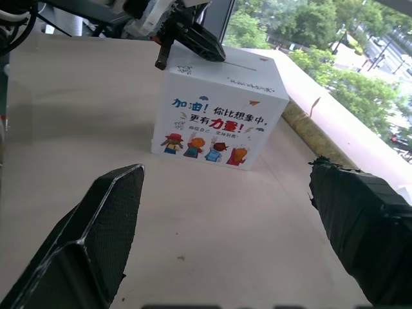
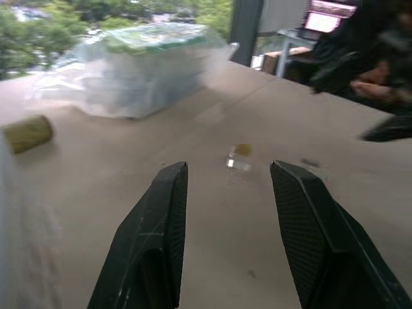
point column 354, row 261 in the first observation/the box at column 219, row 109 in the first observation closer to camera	point column 354, row 261 in the first observation
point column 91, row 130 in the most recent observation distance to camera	38.6 cm
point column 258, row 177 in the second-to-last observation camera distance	41.9 cm
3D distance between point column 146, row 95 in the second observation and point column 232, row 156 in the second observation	16.4 cm
